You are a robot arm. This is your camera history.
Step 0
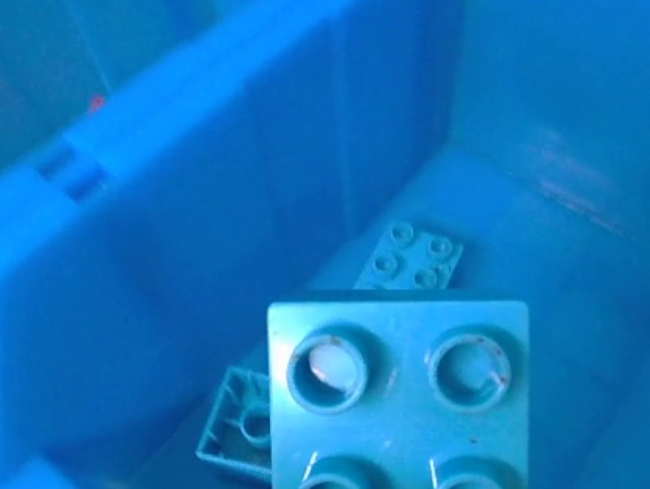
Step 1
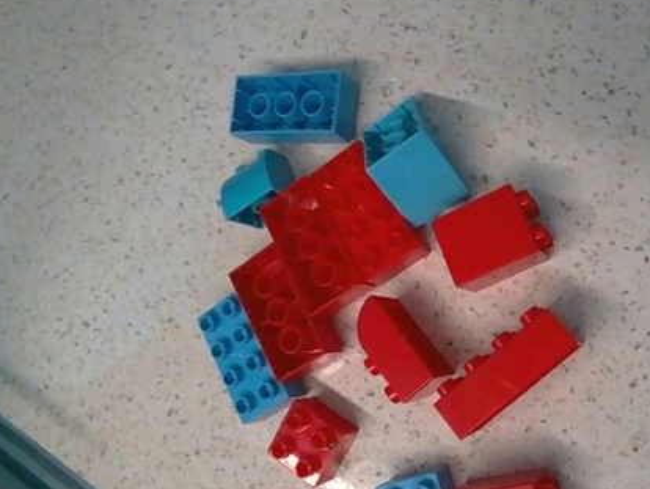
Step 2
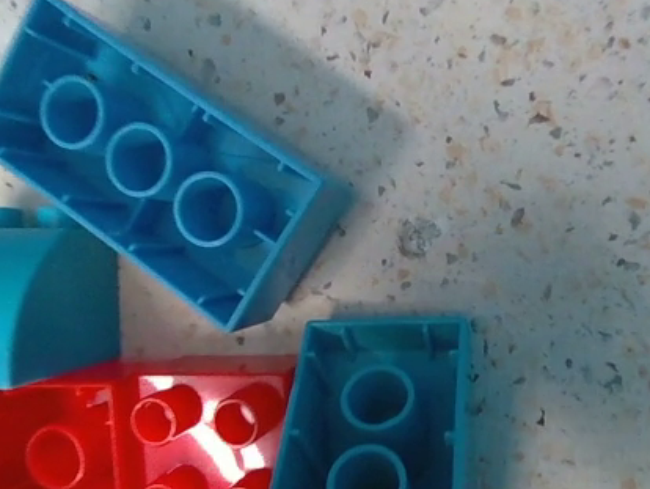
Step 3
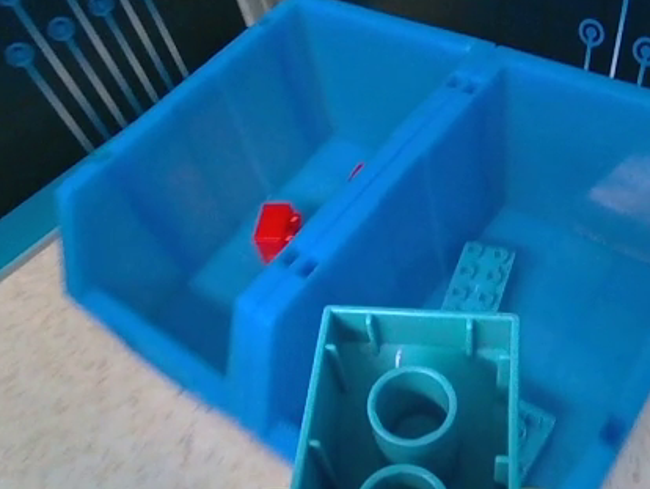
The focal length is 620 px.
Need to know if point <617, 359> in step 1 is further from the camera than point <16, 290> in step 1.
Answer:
No
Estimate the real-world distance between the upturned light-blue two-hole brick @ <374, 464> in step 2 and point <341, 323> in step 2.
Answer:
28 millimetres
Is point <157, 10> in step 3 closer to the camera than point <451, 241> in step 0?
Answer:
No
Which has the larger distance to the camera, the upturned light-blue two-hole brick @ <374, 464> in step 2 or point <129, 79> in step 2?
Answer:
Point <129, 79> in step 2
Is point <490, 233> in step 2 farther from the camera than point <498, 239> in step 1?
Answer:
No
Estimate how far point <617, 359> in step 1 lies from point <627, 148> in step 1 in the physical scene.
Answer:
93 millimetres
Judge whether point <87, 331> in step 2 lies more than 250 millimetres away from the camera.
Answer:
No
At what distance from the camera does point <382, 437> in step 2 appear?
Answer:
104 millimetres
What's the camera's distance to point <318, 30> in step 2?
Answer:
127 millimetres
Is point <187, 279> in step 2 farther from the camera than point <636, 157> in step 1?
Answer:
No
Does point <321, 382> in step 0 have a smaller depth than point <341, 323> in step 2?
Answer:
Yes
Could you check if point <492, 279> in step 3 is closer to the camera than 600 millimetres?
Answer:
Yes
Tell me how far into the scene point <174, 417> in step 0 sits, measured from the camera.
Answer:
216 millimetres
